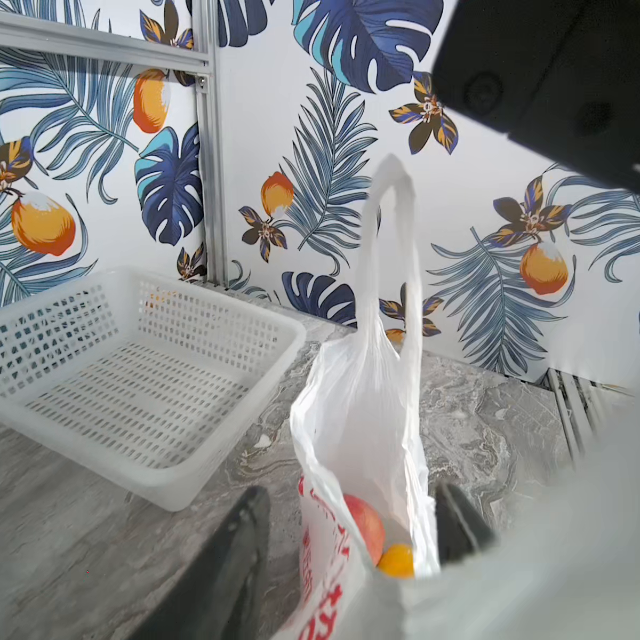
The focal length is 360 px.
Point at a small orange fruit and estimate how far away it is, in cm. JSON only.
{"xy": [44, 223], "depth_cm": 47.2}
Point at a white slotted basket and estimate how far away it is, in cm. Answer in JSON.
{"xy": [133, 367], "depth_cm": 52.8}
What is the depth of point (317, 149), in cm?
66.1
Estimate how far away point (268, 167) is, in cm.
70.9
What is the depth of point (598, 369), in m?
0.65
